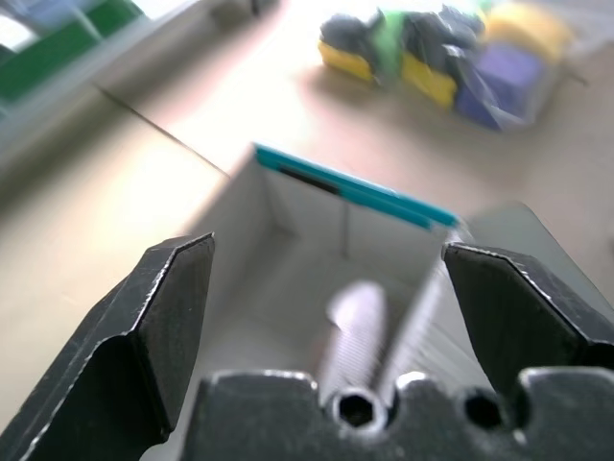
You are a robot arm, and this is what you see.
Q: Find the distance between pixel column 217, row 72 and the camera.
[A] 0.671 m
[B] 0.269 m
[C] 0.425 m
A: C
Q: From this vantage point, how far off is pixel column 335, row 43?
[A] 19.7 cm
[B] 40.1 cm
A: B
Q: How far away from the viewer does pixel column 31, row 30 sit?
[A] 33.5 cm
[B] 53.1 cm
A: A
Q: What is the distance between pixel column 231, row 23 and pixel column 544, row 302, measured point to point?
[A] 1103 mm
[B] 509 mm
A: B
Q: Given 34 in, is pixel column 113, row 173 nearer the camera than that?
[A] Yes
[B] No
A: A
